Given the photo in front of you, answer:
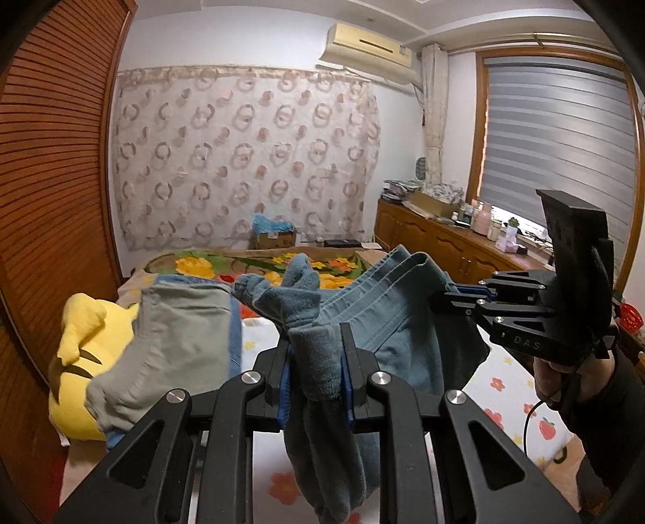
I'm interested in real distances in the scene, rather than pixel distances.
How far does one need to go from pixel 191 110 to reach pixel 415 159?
203.1cm

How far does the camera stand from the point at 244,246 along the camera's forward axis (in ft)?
6.518

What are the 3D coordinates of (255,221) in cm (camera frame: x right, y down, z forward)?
(-47.8, -40.9, 192.4)

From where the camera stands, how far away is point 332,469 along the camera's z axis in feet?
0.281

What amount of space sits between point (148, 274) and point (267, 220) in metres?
1.135

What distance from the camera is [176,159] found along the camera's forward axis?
1.509 m

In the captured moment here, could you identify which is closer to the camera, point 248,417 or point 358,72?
point 248,417

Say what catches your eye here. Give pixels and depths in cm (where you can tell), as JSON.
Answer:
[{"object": "wooden cabinet", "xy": [435, 246], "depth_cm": 166.9}, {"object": "yellow plush toy", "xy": [77, 363]}]

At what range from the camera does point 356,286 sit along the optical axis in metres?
0.167

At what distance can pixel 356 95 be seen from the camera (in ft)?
5.595

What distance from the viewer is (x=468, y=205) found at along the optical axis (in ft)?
5.581

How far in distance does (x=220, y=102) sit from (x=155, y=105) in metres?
0.520

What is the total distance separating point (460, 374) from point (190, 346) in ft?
0.795

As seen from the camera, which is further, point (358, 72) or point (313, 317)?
point (358, 72)

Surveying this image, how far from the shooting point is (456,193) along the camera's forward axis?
1.739 metres

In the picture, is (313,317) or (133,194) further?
(133,194)

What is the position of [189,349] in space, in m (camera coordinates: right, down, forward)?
(-0.126, 0.076, 0.219)

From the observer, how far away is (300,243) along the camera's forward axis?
208.6 cm
